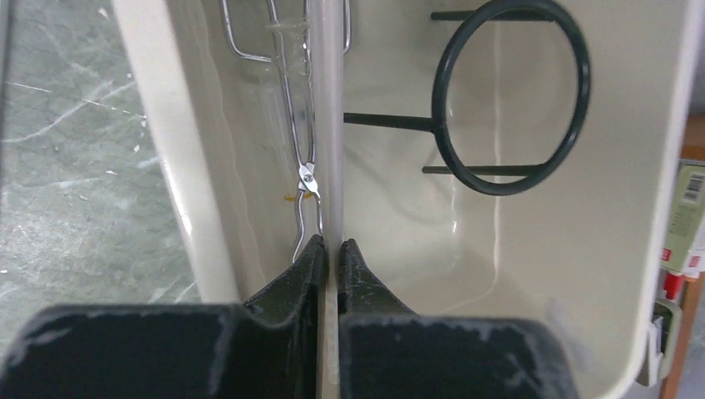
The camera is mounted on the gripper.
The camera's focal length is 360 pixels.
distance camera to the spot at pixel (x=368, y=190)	277 millimeters.
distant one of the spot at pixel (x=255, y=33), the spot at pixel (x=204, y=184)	The spot at pixel (x=255, y=33).
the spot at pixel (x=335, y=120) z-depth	105 millimeters.
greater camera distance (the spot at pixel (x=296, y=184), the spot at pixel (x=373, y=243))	The spot at pixel (x=373, y=243).
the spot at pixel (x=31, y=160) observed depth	201 millimeters.
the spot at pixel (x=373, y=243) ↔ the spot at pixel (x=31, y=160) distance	226 millimeters.
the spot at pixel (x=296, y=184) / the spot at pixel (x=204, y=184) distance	142 millimeters.
